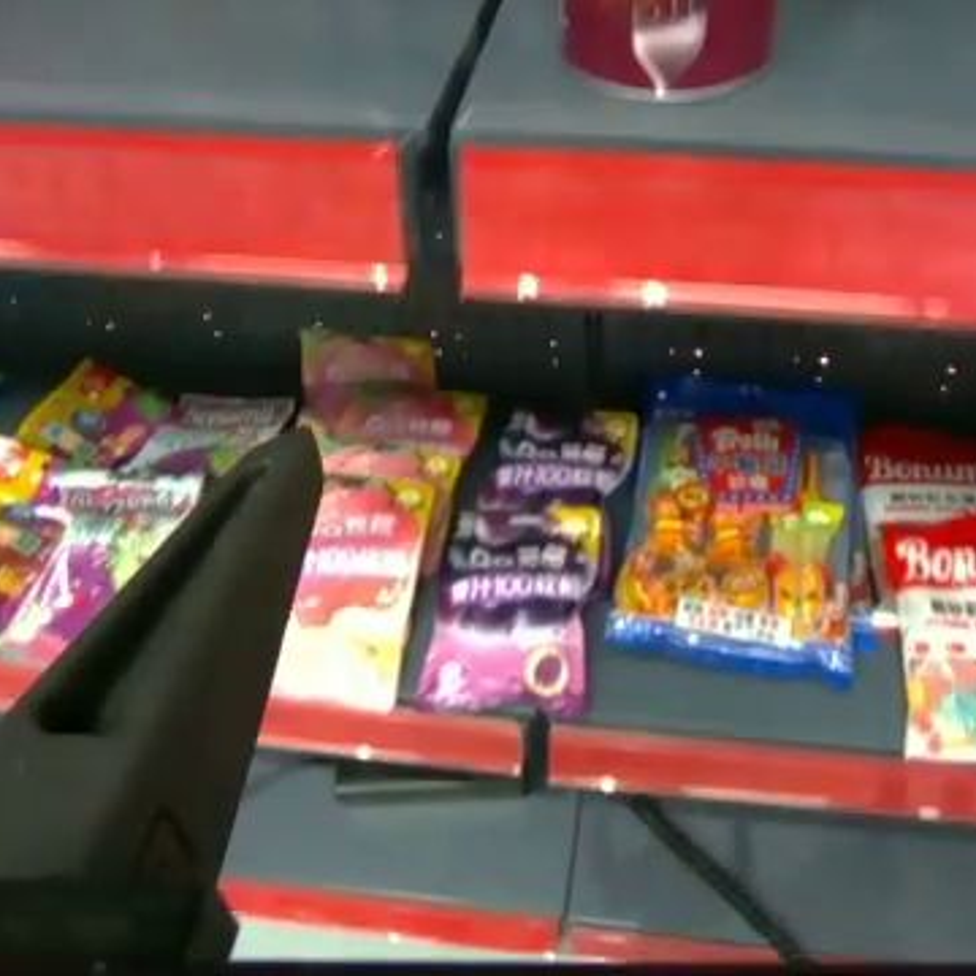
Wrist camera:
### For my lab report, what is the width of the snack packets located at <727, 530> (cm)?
16.0 cm

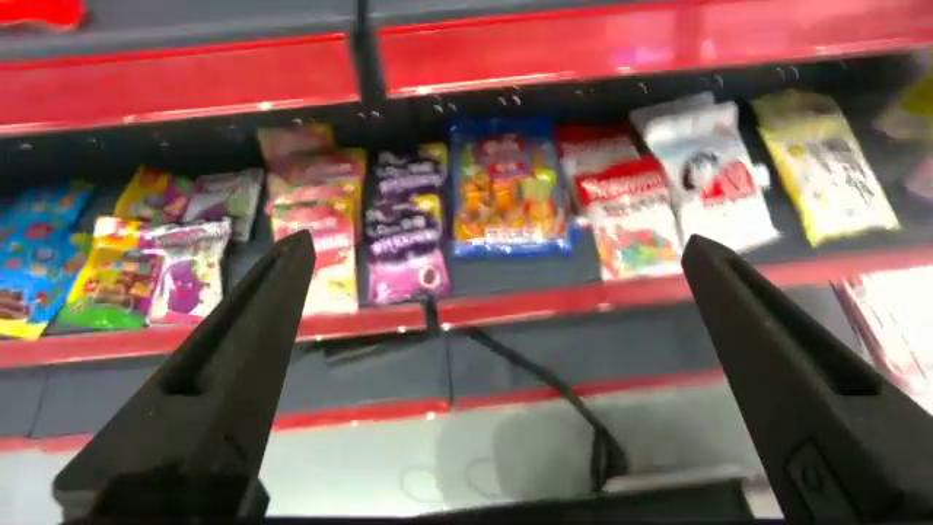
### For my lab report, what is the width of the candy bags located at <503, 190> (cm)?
15.6 cm

